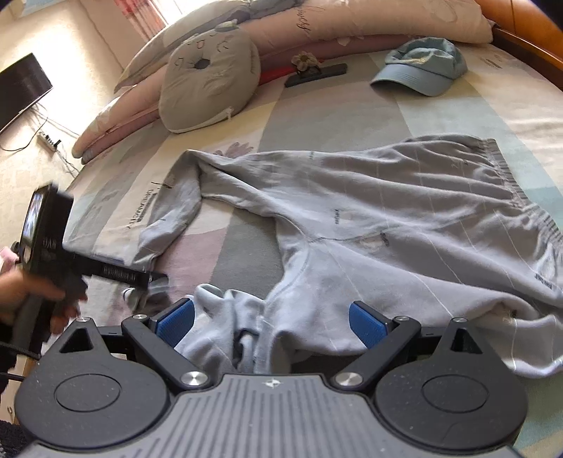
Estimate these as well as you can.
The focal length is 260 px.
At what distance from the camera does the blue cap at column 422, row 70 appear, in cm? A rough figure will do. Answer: about 35cm
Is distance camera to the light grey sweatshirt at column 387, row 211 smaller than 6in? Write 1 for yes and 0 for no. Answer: 0
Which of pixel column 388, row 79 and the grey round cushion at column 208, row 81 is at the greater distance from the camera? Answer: the grey round cushion at column 208, row 81
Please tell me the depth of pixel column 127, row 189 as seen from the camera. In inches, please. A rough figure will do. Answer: about 22in
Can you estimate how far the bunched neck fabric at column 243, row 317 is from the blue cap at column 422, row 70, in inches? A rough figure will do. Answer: about 20in
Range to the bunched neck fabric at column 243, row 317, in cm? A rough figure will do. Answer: about 20cm
